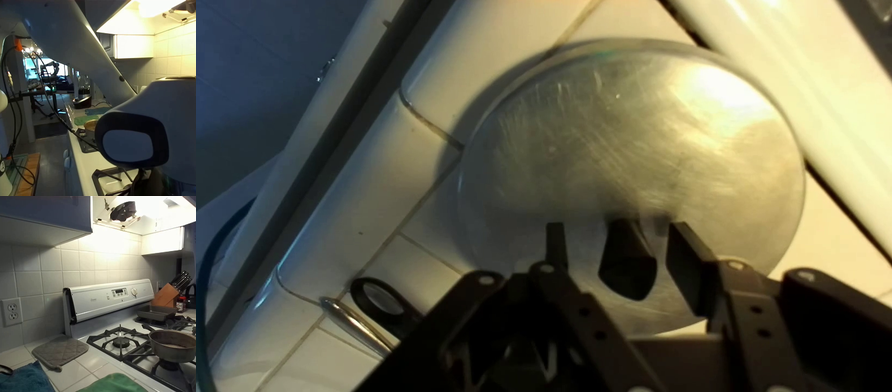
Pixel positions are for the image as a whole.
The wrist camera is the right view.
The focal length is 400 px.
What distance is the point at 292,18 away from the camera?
3.427 ft

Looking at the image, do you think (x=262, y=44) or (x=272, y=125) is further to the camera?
(x=272, y=125)

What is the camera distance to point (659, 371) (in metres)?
0.09

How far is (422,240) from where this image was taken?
0.22 metres

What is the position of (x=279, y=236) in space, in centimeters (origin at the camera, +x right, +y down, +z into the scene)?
(-20.4, 2.8, 30.5)

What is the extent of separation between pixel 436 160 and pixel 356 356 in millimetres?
179

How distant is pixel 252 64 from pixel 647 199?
1.33 meters

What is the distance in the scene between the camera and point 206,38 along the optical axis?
1078 mm

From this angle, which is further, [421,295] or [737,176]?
[421,295]

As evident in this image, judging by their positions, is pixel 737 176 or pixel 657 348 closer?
pixel 657 348

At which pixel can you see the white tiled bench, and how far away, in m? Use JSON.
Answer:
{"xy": [364, 211], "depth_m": 0.210}

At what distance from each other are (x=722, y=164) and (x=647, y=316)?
88 millimetres

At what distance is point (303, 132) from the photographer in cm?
25.1

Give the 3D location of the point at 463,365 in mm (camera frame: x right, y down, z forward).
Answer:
(-20, 40, 96)

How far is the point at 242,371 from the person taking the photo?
0.994ft

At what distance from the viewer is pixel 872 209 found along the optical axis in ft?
0.64

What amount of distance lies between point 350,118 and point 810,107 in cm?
24.6

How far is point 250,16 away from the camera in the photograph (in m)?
1.05
